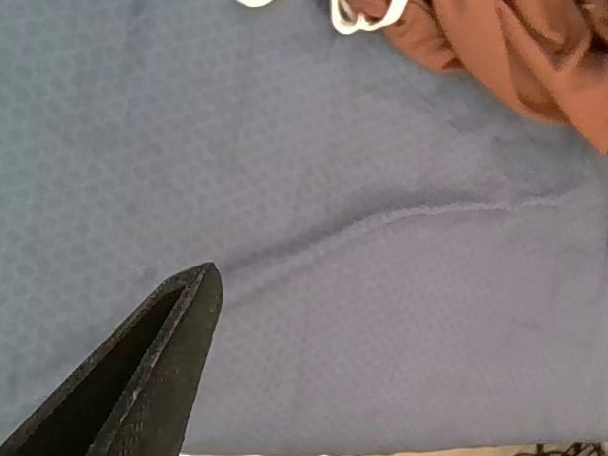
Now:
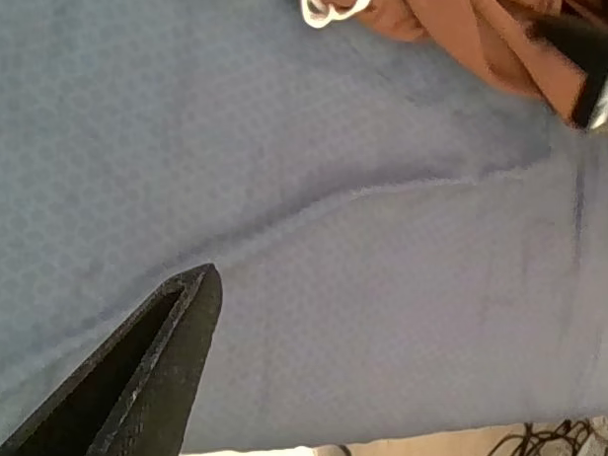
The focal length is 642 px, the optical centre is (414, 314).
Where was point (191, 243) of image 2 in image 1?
[239, 255]
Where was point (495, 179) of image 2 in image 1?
[529, 205]
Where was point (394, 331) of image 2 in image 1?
[423, 348]
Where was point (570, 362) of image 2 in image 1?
[590, 387]
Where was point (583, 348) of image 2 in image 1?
[604, 374]
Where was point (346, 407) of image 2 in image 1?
[373, 420]
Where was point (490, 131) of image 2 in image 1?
[526, 159]
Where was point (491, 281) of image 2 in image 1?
[518, 305]
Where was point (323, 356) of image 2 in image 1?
[354, 370]
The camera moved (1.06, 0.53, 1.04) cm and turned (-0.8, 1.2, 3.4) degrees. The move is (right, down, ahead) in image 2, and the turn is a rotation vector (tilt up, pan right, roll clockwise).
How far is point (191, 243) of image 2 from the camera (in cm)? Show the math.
Same point in image 1: (239, 255)
Lens distortion: small
With the camera's turn undone = (239, 255) rotated by (0.8, -1.2, -3.4) degrees = (221, 257)
Parallax in x = 221 - 191 = 30 px
Pixels from centre = 221 - 414 = -193 px
Depth = (focal length * move right - pixels from centre * move ahead) / parallax = (642 * 1.06 - (-193) * 1.04) / 30 = (680.52 - (-200.72)) / 30 = 881.24 / 30 = 29.4 cm
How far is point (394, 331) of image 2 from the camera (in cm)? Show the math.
Same point in image 1: (423, 348)
Lens distortion: small
With the camera's turn undone = (423, 348) rotated by (0.8, -1.2, -3.4) degrees = (411, 339)
Parallax in x = 411 - 394 = 17 px
Pixels from centre = 411 - 414 = -3 px
Depth = (focal length * move right - pixels from centre * move ahead) / parallax = (642 * 1.06 - (-3) * 1.04) / 17 = (680.52 - (-3.12)) / 17 = 683.64 / 17 = 40.2 cm
